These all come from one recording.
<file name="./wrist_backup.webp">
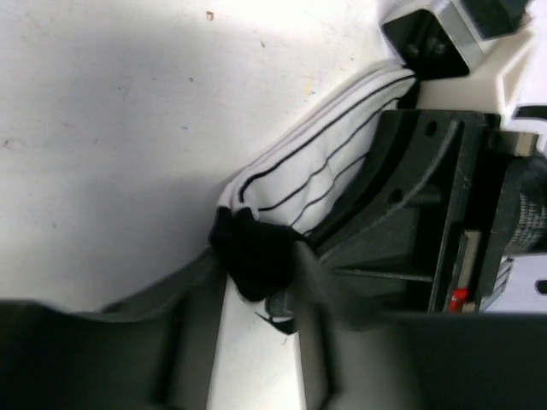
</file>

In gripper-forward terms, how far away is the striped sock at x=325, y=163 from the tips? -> 46 millimeters.
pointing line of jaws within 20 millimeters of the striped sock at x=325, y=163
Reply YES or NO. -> NO.
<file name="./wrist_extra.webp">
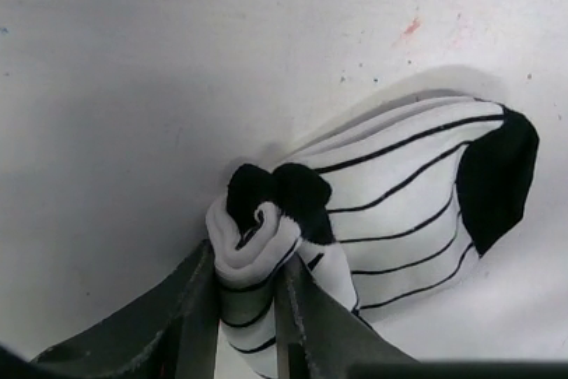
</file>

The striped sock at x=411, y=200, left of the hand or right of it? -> Right.
